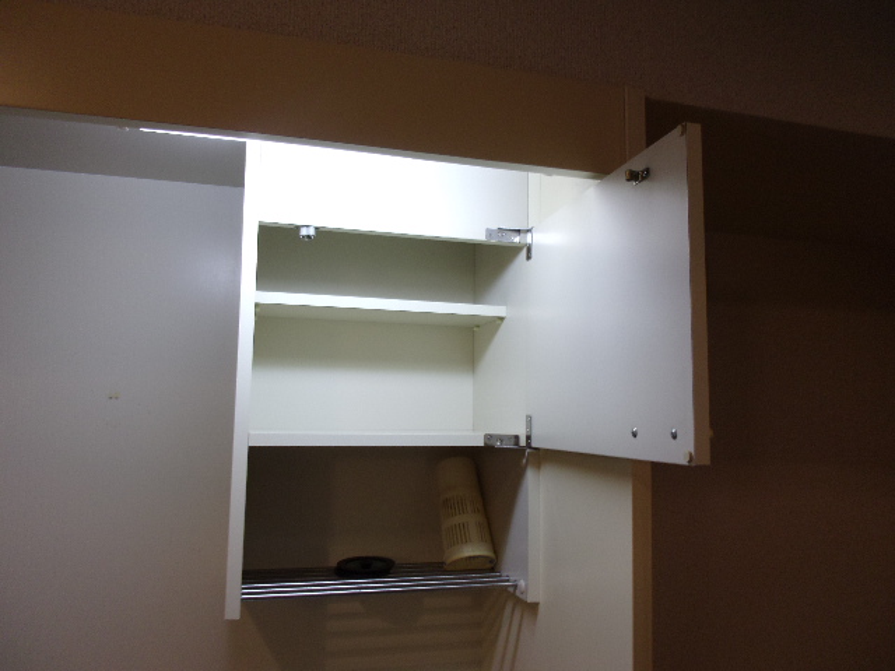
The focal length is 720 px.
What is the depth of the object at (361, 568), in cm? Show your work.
Edges: (334, 567), (394, 566)
Real span ≈ 9.0 cm
Span in pixels = √((394 - 334)² + (567 - 566)²) = 60 px
Depth = focal length × real span / span in pixels = 720 × 9.0 / 60 = 108.0 cm
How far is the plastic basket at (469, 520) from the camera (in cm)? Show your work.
Edges: (460, 456), (471, 570)
Real span ≈ 18.1 cm
Span in pixels = √((471 - 460)² + (570 - 456)²) = 115 px
Depth = focal length × real span / span in pixels = 720 × 18.1 / 115 = 113.3 cm
